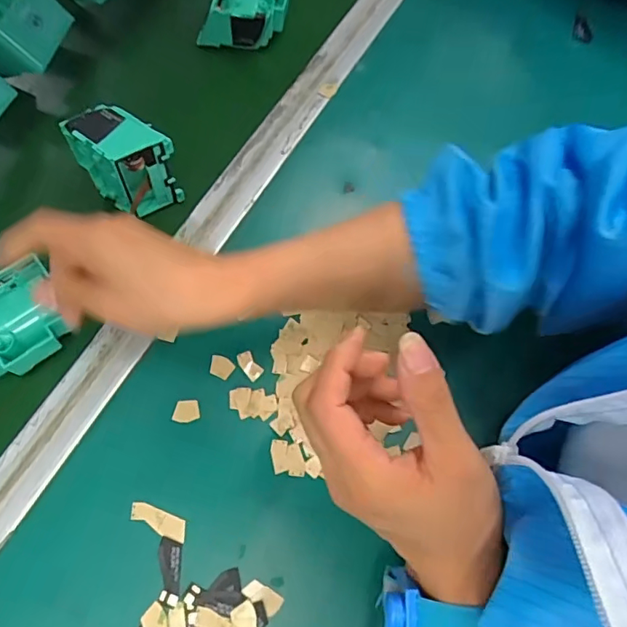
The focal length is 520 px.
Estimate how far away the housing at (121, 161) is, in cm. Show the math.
Opposite edges: (100, 104), (156, 212)
Physical span ≈ 9.2 cm
Span in the image = √((156 - 100)² + (212 - 104)²) = 122 px
Distance = focal length · physical span / span in the image = 520 · 9.2 / 122 = 39.2 cm
